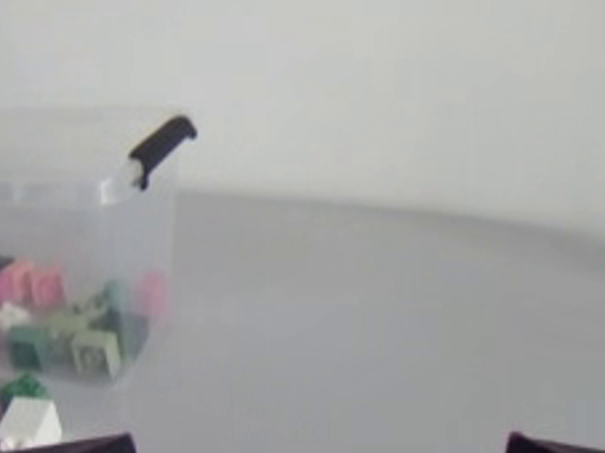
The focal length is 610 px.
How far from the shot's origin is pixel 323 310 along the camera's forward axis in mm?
558

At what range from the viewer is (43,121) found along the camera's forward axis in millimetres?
522

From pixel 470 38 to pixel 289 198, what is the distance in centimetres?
31.4

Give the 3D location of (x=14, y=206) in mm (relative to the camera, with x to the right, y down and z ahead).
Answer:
(-181, -16, 352)

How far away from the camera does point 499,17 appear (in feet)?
2.21

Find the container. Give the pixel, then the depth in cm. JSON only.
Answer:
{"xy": [19, 193], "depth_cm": 35.0}

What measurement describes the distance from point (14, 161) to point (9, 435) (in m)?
0.29

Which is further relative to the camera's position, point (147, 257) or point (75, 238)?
point (147, 257)

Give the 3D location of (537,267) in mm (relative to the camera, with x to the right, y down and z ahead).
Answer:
(267, 43, 656)

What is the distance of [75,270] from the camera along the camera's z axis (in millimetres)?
390

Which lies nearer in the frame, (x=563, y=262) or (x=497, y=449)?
(x=497, y=449)

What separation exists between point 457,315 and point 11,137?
0.46 metres

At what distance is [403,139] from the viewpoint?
75.8cm

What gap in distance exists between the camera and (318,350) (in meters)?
0.50

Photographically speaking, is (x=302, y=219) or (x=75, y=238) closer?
(x=75, y=238)

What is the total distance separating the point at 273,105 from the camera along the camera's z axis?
2.513 feet

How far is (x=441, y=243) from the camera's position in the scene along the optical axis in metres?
0.70

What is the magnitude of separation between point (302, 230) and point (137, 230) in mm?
314
